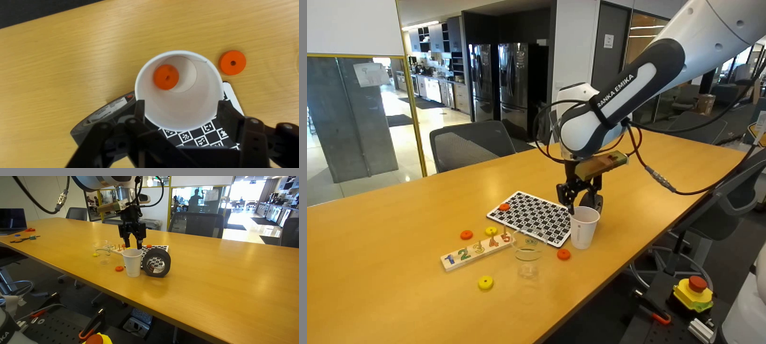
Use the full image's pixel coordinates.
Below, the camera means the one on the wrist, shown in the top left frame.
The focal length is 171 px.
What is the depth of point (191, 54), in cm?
16.2
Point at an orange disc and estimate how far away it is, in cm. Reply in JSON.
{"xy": [163, 81], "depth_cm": 24.7}
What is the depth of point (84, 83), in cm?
30.7
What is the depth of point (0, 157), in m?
0.390
